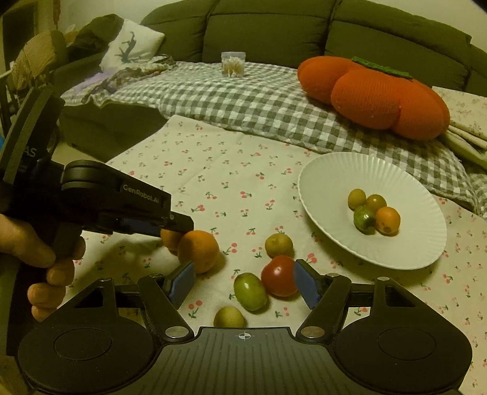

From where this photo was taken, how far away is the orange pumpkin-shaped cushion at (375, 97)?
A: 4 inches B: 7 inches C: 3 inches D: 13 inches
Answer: D: 13 inches
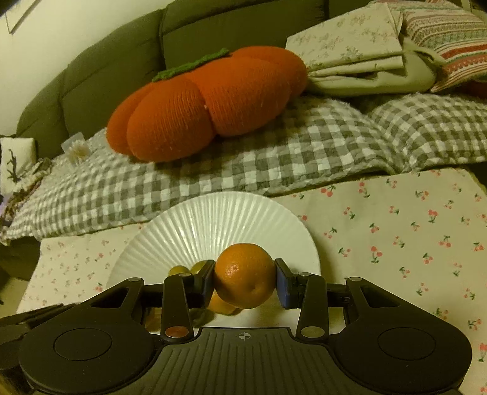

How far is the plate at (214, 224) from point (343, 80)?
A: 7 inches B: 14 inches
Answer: B: 14 inches
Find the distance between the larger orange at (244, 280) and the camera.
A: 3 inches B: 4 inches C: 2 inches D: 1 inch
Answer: B: 4 inches
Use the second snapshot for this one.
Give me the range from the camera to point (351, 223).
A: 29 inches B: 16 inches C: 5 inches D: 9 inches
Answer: D: 9 inches
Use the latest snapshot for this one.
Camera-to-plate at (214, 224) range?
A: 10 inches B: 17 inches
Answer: A: 10 inches
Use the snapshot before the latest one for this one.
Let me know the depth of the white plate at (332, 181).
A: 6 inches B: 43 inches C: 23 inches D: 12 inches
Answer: D: 12 inches
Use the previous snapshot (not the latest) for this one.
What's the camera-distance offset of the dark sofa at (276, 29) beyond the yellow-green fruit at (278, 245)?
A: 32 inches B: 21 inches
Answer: B: 21 inches
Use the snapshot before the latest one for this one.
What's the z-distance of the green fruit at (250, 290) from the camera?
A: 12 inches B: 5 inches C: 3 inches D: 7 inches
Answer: D: 7 inches
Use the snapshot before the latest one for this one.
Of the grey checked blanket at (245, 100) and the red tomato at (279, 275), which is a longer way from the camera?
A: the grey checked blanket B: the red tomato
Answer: A: the grey checked blanket
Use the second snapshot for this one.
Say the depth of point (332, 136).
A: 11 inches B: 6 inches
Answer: A: 11 inches
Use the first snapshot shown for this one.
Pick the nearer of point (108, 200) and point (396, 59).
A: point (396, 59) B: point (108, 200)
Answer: B: point (108, 200)
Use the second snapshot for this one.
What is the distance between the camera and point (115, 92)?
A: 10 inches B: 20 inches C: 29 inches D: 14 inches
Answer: C: 29 inches
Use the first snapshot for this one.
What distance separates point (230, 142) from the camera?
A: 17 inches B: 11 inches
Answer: A: 17 inches
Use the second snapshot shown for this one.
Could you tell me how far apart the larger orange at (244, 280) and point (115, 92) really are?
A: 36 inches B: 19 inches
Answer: A: 36 inches
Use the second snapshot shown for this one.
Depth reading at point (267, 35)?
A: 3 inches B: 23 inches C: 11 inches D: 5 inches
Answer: B: 23 inches
